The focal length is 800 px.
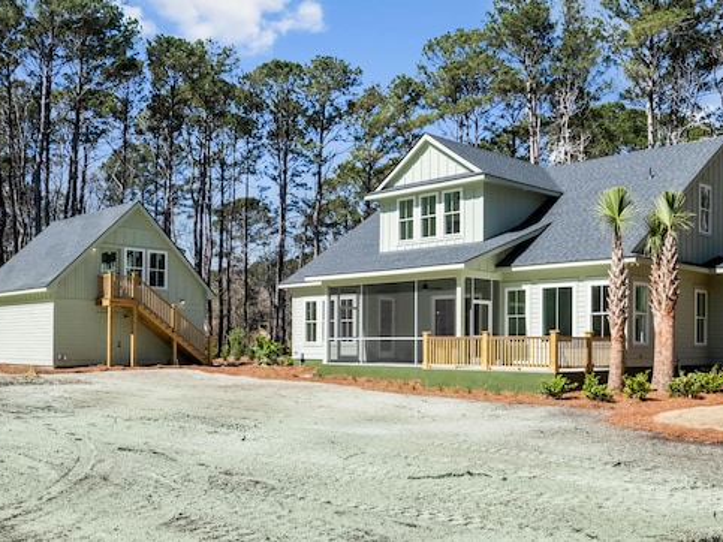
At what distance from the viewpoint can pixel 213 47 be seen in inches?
1760

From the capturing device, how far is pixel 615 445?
1058 cm

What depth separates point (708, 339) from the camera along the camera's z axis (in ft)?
72.4

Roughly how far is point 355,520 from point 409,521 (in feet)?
1.46

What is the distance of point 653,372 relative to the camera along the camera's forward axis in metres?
18.4

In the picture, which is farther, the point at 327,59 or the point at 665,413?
the point at 327,59

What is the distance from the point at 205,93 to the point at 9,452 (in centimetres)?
3751

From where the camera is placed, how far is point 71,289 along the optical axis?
96.1 ft

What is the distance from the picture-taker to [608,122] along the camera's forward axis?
41.6 metres

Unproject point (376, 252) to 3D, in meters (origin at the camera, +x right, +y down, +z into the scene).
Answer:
(0.50, -0.63, 26.65)

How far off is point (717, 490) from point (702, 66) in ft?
105

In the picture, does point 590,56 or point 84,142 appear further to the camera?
point 84,142

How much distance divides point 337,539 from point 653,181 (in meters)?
19.2

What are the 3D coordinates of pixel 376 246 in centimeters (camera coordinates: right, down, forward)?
(52, -85, 2751)

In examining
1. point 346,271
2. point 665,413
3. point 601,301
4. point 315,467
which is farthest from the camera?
point 346,271

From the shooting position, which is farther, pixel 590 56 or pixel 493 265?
pixel 590 56

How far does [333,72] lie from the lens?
4563 centimetres

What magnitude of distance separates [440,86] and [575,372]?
27.1 meters

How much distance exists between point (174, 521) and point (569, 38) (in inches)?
1398

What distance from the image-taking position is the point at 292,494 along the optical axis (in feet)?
24.8

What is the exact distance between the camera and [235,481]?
8213mm

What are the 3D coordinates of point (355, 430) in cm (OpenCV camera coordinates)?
(-9, 245, 1223)

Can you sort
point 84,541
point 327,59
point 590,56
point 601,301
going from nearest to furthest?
point 84,541 → point 601,301 → point 590,56 → point 327,59
